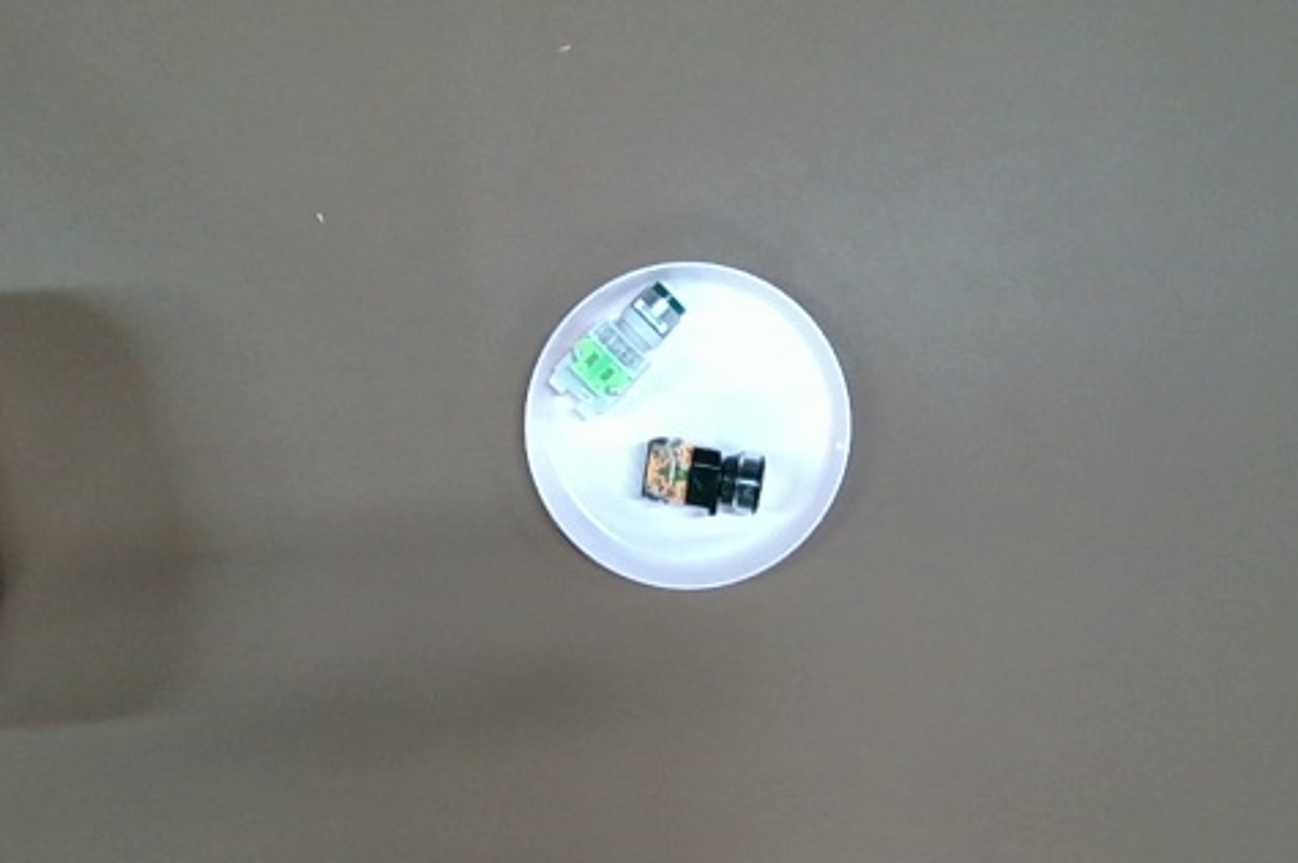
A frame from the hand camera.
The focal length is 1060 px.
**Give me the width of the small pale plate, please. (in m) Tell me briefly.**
I'd say 0.186 m.

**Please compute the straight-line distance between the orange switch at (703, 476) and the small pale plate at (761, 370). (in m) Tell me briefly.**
They're about 0.072 m apart.

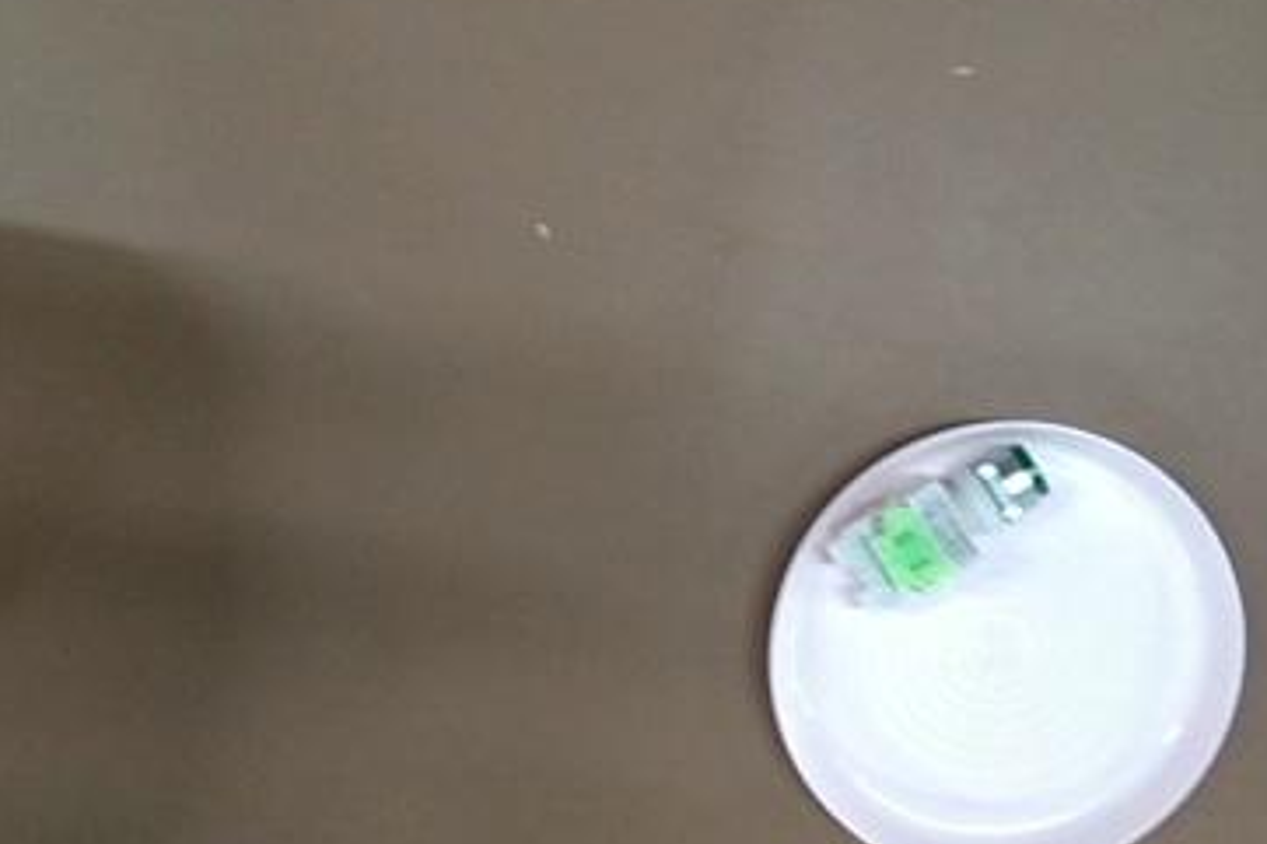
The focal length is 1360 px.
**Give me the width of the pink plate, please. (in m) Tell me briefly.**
I'd say 0.186 m.

